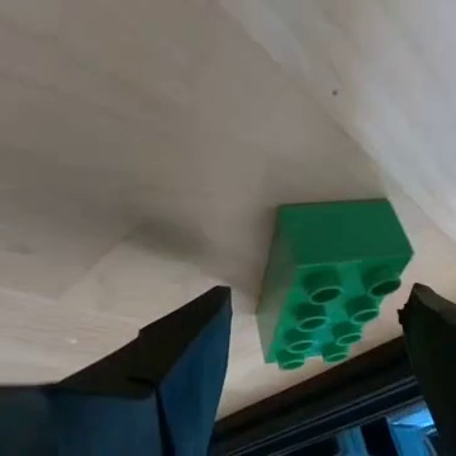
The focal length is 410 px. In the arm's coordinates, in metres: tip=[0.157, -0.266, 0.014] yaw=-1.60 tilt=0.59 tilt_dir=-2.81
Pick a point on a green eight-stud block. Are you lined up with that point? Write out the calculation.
Green eight-stud block: pixel (341, 252)
Where the gripper would land: (322, 300)
Gap right in the image: about 0.004 m
Gap up in the image: about 0.017 m
Image right, in the arm's axes = (cos(yaw), sin(yaw)) = (cos(-1.60), sin(-1.60)) = (-0.029, -1.000)
Image up, in the arm's axes = (-sin(yaw), cos(yaw)) = (1.000, -0.029)
Move = gap right * image right + gap up * image up = 0.004 * (-0.029, -1.000) + 0.017 * (1.000, -0.029) = (0.017, -0.004) m
Goal = tip + move = (0.157, -0.266) + (0.017, -0.004) = (0.174, -0.270) m
Length of the move = sqrt(0.017^2 + (-0.004)^2) = 0.017 m
Lined up (within 0.02 m)? 0.017 < 0.02, so yes
